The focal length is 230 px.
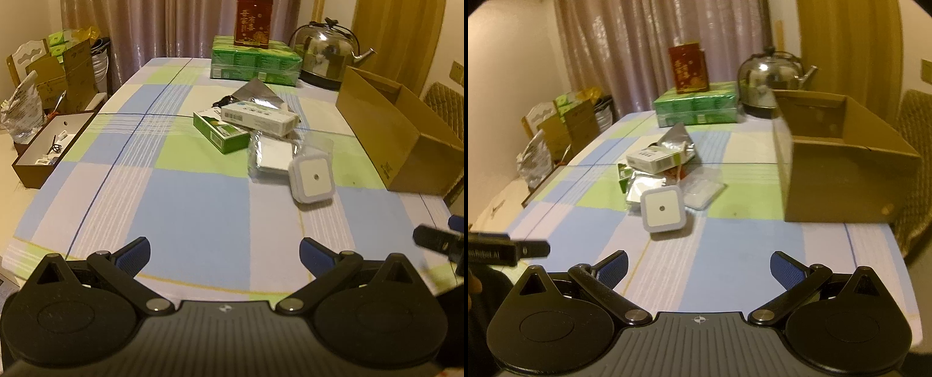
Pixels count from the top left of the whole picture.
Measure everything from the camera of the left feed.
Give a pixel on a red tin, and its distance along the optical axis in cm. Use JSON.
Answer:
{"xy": [254, 20], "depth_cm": 51.8}

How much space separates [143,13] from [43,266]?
5.548 feet

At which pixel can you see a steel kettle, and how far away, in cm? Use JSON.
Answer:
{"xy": [326, 52], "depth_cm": 59.5}

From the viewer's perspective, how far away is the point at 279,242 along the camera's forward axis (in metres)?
0.265

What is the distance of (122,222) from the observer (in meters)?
0.261

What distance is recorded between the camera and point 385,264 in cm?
7.4

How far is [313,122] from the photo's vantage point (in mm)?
484

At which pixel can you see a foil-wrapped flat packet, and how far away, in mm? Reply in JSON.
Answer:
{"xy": [270, 156], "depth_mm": 325}

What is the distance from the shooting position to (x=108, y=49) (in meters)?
1.237

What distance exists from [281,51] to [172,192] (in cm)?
56.9

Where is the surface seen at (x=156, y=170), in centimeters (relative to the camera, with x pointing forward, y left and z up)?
(33.3, 11.5, 2.7)

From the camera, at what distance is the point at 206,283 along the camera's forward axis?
223 mm

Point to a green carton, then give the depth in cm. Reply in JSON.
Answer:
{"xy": [221, 131], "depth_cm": 36.7}

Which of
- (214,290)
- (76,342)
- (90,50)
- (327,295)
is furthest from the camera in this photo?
(90,50)

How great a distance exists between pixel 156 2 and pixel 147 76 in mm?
1024

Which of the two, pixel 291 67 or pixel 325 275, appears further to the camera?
pixel 291 67

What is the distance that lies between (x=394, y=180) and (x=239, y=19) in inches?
22.29

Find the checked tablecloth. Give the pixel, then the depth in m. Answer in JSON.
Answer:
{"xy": [180, 209], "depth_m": 0.286}

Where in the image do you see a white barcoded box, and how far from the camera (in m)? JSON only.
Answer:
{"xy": [258, 117], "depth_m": 0.347}

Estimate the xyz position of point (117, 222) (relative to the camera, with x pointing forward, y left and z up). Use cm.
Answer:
(26.1, 14.4, -4.3)

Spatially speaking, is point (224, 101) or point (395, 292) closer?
point (395, 292)

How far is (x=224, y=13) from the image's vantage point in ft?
4.027

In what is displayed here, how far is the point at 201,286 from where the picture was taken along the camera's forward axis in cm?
22.0
